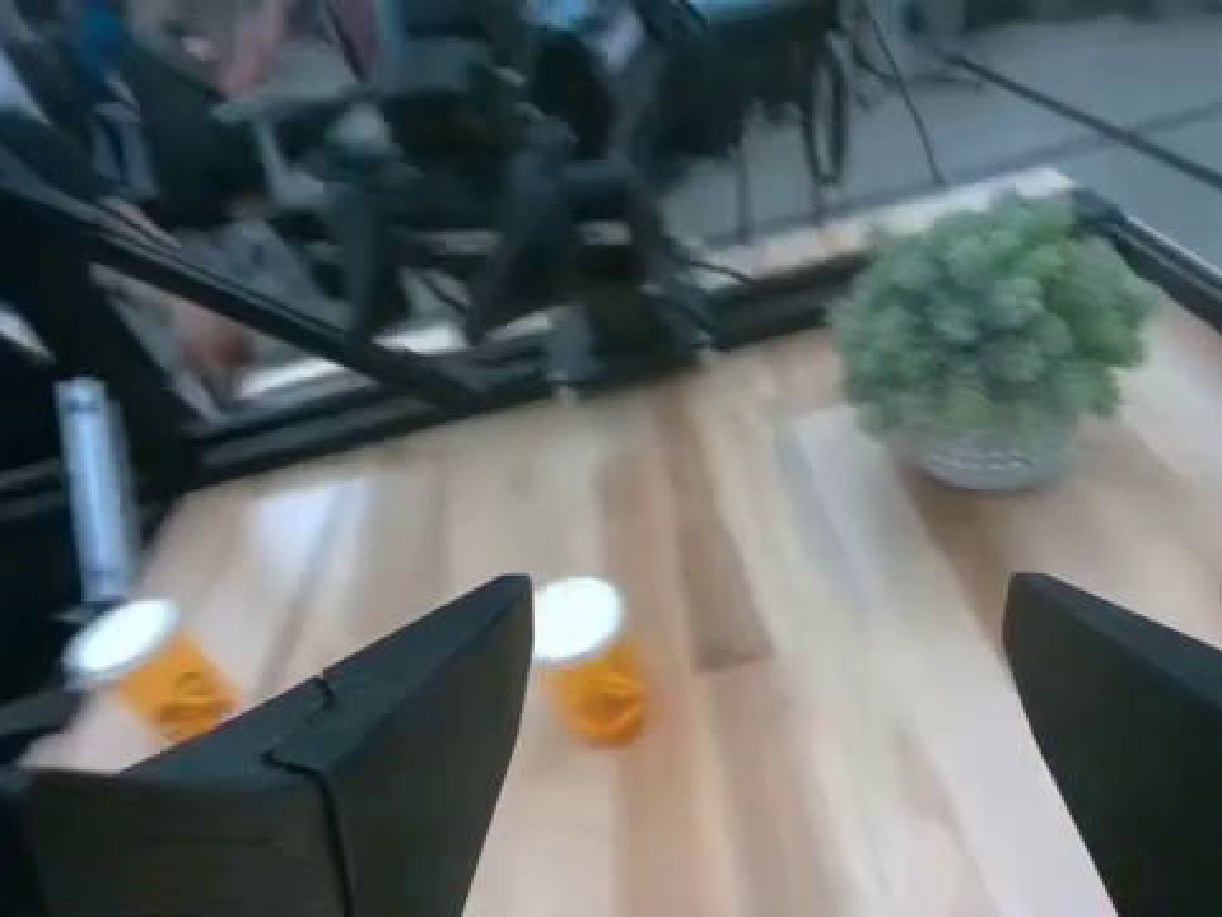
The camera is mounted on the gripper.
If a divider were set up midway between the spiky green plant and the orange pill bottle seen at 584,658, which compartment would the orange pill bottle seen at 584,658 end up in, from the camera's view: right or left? left
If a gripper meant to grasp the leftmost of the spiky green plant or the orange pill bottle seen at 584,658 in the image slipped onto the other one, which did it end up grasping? the spiky green plant
